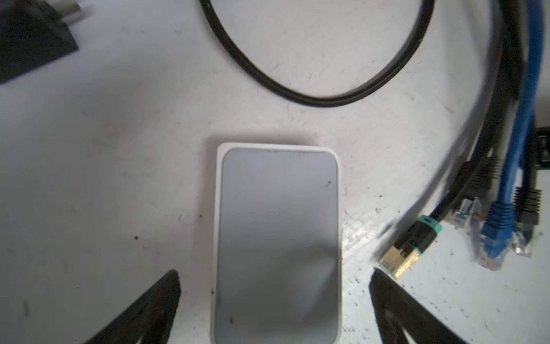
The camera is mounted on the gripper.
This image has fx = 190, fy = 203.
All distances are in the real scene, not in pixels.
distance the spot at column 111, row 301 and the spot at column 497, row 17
33.2 cm
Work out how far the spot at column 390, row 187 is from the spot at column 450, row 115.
7.0 cm
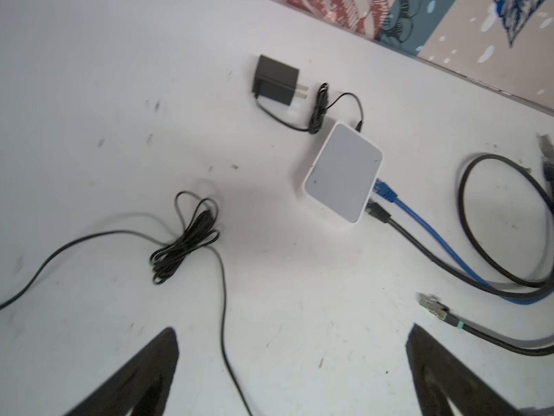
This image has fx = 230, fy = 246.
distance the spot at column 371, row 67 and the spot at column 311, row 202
24.4 cm
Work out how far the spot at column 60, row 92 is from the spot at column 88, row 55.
5.0 cm
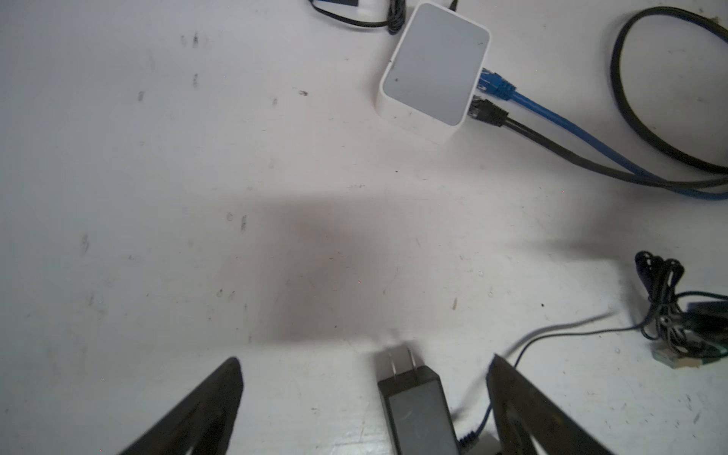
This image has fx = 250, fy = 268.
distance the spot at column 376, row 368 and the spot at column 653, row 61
39.1 cm
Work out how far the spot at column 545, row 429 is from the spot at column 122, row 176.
25.6 cm
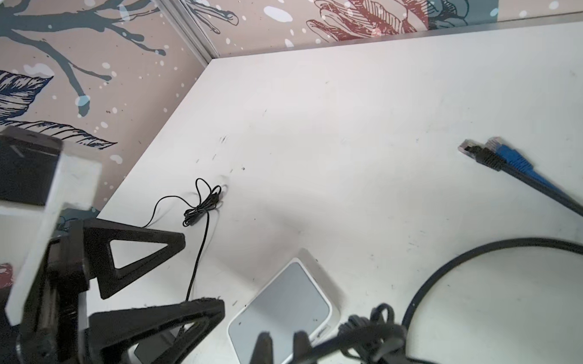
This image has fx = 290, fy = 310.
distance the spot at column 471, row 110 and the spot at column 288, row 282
26.5 cm
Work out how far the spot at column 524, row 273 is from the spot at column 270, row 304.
21.8 cm
